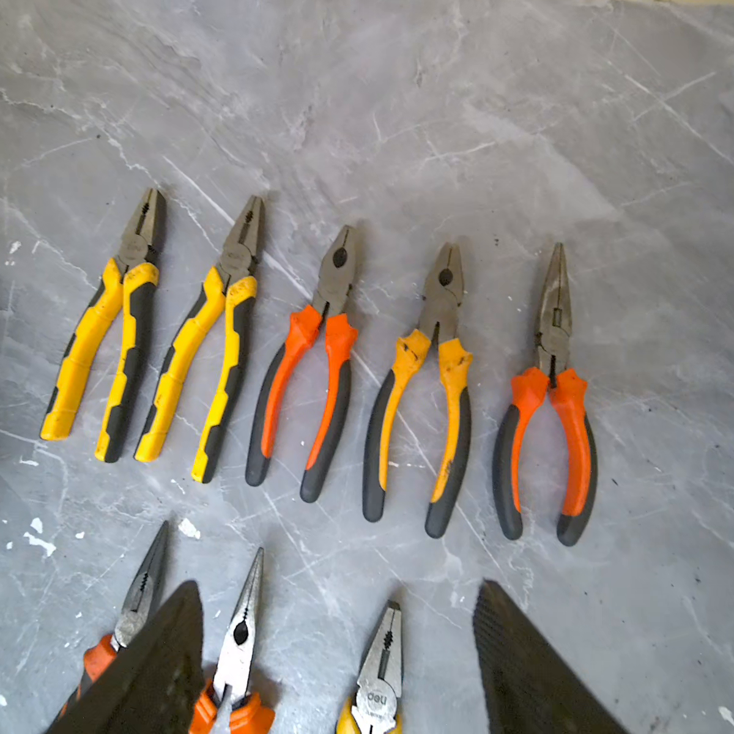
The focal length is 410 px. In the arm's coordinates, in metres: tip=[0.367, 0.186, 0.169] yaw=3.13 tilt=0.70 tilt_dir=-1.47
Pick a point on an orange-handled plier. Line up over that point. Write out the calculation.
Orange-handled plier: at (241, 628)
Where the gripper would land: (357, 523)
Gap right in the picture ≈ -0.066 m
Gap up in the picture ≈ -0.053 m
Picture right, in the arm's axes = (cos(yaw), sin(yaw)) = (cos(3.13), sin(3.13)) = (-1.000, 0.012)
Picture up, in the arm's axes = (-sin(yaw), cos(yaw)) = (-0.012, -1.000)
Move = gap right × picture right + gap up × picture up = -0.066 × (-1.000, 0.012) + (-0.053) × (-0.012, -1.000) = (0.067, 0.052) m
Goal = tip + move = (0.367, 0.186) + (0.067, 0.052) = (0.434, 0.238) m
Length of the move = √(0.067² + 0.052²) = 0.085 m
Already lined up (within 0.02 m)? 0.085 ≥ 0.02, so no
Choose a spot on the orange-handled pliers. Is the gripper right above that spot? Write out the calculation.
Orange-handled pliers: at (552, 375)
Where the gripper would land: (357, 523)
Gap right in the picture ≈ 0.117 m
Gap up in the picture ≈ 0.081 m
Picture right, in the arm's axes = (cos(yaw), sin(yaw)) = (cos(3.13), sin(3.13)) = (-1.000, 0.012)
Picture up, in the arm's axes = (-sin(yaw), cos(yaw)) = (-0.012, -1.000)
Move = gap right × picture right + gap up × picture up = 0.117 × (-1.000, 0.012) + 0.081 × (-0.012, -1.000) = (-0.118, -0.080) m
Goal = tip + move = (0.367, 0.186) + (-0.118, -0.080) = (0.249, 0.106) m
Length of the move = √((-0.118)² + (-0.080)²) = 0.143 m
Lined up (within 0.02 m)? 0.143 ≥ 0.02, so no
